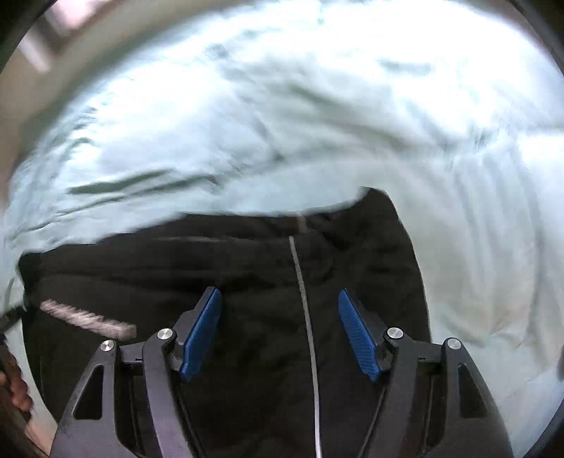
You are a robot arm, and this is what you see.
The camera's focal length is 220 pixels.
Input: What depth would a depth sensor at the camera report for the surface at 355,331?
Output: 85 millimetres
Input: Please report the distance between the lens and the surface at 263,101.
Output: 255 millimetres
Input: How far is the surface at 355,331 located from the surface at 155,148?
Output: 317 millimetres
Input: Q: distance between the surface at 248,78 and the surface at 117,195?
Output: 263 millimetres
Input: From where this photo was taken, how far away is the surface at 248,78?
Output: 274 millimetres
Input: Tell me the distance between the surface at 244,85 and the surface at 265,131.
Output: 114 millimetres
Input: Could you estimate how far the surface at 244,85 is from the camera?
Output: 271 millimetres
